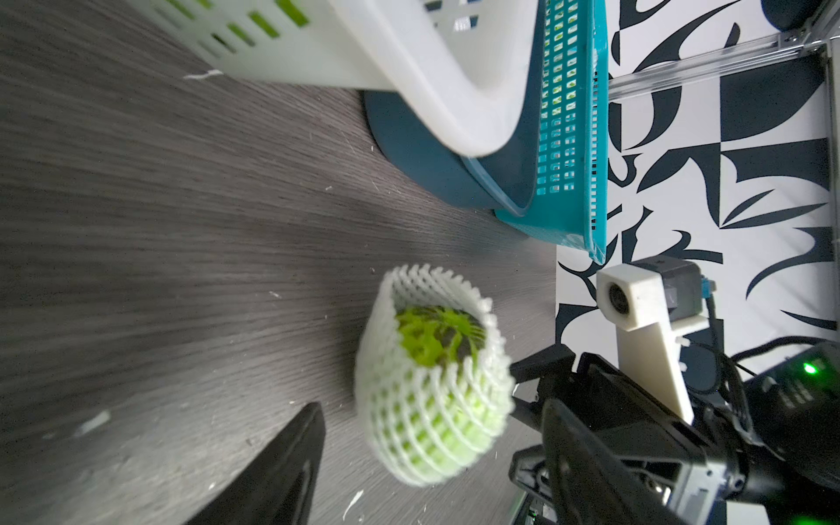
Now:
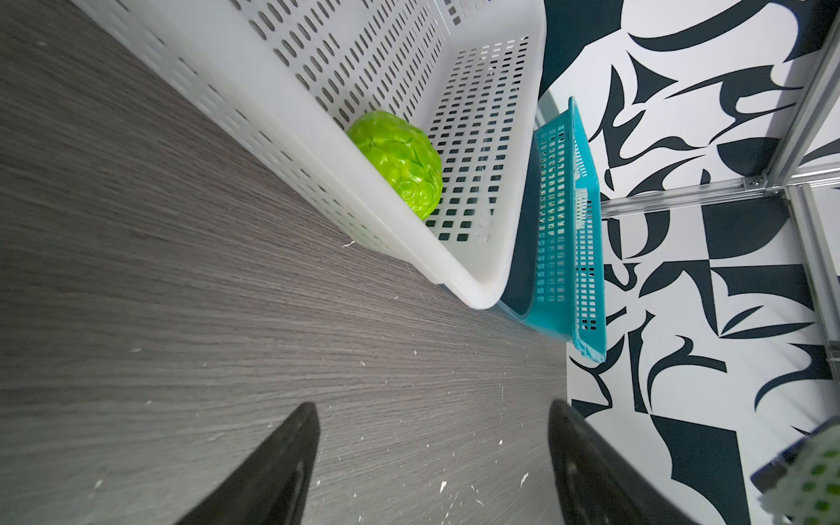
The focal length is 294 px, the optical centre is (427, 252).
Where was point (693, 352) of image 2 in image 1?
[690, 246]
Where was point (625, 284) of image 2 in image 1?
[622, 179]
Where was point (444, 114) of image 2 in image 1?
out of view
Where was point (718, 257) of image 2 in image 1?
[731, 139]
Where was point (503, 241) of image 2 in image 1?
[512, 24]
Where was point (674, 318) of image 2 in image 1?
[673, 212]
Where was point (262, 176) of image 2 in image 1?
out of view
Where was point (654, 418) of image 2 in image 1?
hidden
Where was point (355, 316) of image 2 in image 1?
[247, 217]
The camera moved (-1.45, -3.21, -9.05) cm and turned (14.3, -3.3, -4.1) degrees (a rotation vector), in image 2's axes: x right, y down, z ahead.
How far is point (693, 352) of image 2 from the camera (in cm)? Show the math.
Same point in image 1: (690, 246)
Lens distortion: small
Corrected for the turn = (690, 246) rotated by (-14.3, 3.3, 4.1) degrees = (730, 344)
Shift in x = 730 − 693 = 37 px
Pixels from centre = 730 − 427 = 303 px
Depth = (focal length × move right − pixels from centre × move ahead) ÷ shift = (294 × (-1.45) − 303 × (-9.05)) ÷ 37 = (-426.3 − (-2742.15)) ÷ 37 = 2315.85 ÷ 37 = 62.6 cm
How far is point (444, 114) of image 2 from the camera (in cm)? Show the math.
Same point in image 1: out of view, so can't triangulate
Estimated depth ≈ 28.6 cm
